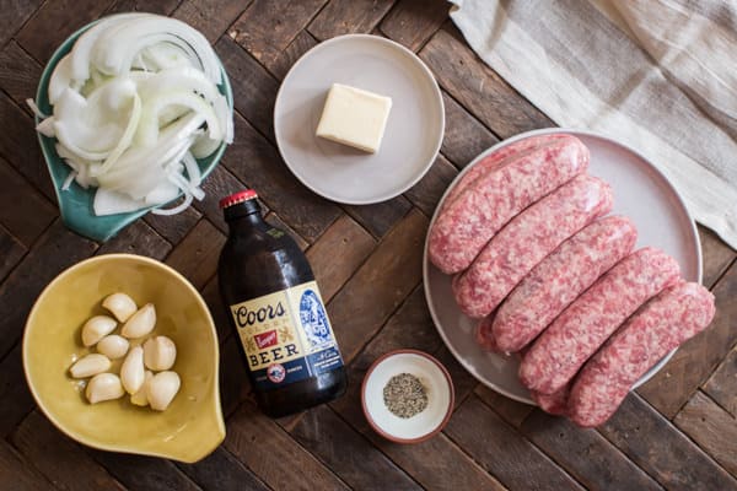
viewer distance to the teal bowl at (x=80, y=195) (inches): 32.6
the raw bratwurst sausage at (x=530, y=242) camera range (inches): 31.8
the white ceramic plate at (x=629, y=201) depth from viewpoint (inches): 34.9
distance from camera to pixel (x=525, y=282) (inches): 32.3
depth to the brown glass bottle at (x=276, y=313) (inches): 32.2
